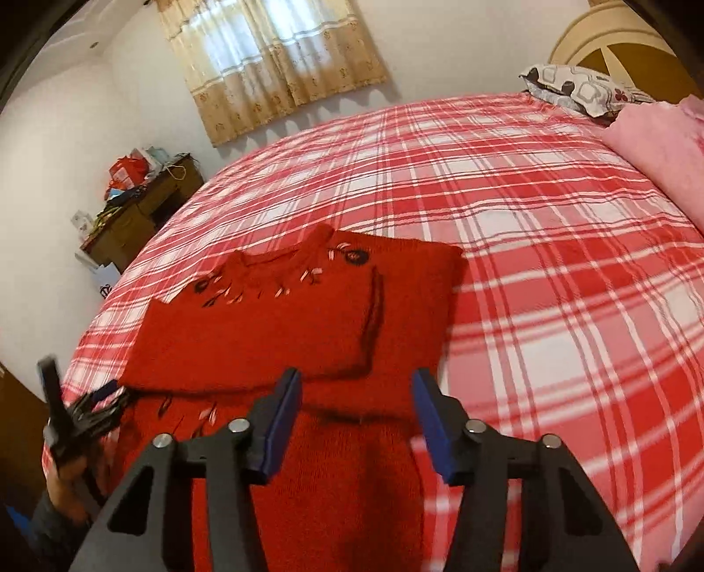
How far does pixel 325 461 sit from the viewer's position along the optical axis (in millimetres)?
152

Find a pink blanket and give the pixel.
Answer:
(659, 145)

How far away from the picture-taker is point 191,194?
2029 millimetres

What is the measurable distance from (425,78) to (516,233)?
203.2 centimetres

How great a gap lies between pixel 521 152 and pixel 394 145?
0.276 metres

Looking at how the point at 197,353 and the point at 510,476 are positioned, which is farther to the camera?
the point at 197,353

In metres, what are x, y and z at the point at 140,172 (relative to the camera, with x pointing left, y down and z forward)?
(1.973, -1.210, 1.667)

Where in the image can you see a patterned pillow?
(576, 88)

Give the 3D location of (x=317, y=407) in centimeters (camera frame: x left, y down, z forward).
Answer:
(2.5, 6.8, 16.8)

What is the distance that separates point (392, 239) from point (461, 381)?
0.535ft

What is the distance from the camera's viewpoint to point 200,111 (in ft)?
5.272

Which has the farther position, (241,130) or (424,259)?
(241,130)

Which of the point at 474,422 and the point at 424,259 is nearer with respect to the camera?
the point at 474,422

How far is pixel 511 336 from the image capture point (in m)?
0.177

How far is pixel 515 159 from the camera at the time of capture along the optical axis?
345mm

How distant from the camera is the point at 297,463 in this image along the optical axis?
0.154 meters

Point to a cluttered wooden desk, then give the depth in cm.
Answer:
[136,207], 144.3 cm

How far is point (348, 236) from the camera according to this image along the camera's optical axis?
301mm

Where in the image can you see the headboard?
[625,49]

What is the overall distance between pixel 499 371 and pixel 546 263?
121mm

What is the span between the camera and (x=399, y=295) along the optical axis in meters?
0.210
